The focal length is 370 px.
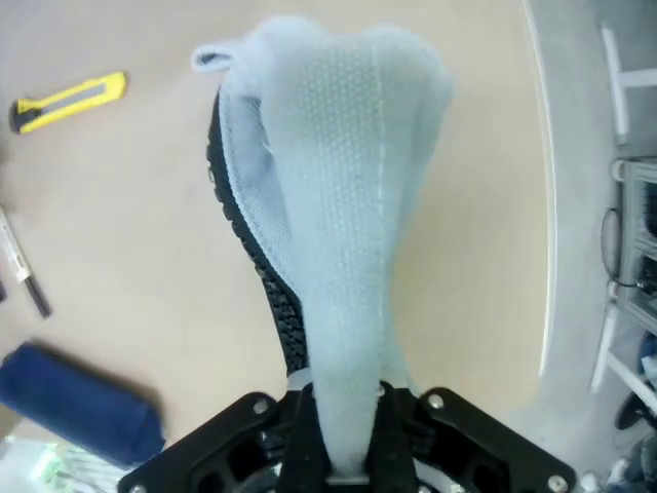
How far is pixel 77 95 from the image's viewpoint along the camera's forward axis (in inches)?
9.83

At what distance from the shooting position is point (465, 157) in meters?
0.274

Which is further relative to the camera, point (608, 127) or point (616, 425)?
point (616, 425)

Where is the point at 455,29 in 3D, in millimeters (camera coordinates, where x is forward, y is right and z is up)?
(240, 99, 175)

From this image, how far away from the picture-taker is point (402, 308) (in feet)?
1.033

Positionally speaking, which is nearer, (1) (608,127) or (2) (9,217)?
(2) (9,217)

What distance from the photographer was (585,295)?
1.259 metres

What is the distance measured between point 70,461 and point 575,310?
175.3cm

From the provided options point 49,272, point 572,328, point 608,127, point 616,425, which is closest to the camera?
point 49,272

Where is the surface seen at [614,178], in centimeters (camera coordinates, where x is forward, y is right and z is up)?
(111.2, 111.0, 29.1)

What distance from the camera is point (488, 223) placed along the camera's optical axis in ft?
0.953

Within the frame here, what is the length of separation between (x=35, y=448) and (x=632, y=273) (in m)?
1.956

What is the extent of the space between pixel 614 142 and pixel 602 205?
0.845 feet

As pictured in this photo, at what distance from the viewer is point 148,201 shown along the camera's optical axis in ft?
0.934

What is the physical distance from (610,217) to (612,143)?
29.2 cm

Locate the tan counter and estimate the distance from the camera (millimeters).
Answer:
[132,205], 286 millimeters

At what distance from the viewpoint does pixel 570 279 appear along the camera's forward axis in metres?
1.237

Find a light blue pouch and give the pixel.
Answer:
(343, 194)

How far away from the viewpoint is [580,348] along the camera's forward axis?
1337 millimetres
